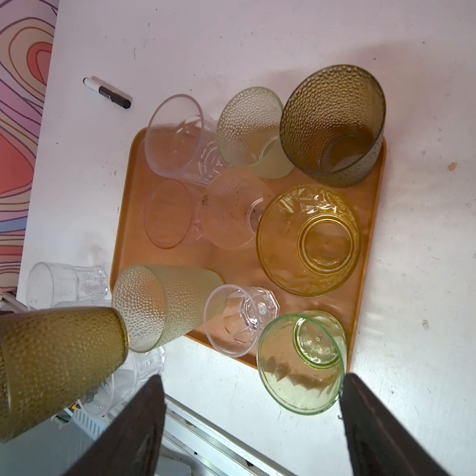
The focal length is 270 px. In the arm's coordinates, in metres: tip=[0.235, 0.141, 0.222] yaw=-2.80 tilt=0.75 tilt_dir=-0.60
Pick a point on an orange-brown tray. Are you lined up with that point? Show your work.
Orange-brown tray: at (236, 265)
Spot straight below the gripper: (341, 311)
Gap right in the picture ≈ -0.126 m
Gap up in the picture ≈ 0.047 m
Picture right, in the arm's axes = (cos(yaw), sin(yaw)) = (cos(-2.80), sin(-2.80)) = (-0.942, -0.335)
Picture up, in the arm's axes = (-sin(yaw), cos(yaw)) = (0.335, -0.942)
Move = gap right * picture right + gap up * picture up = -0.126 * (-0.942, -0.335) + 0.047 * (0.335, -0.942) = (0.134, -0.002) m
Goal = tip + move = (0.235, 0.141) + (0.134, -0.002) = (0.369, 0.139) m
Distance to move = sqrt(0.134^2 + (-0.002)^2) = 0.134 m
Lined up (within 0.02 m)? 0.134 >= 0.02, so no
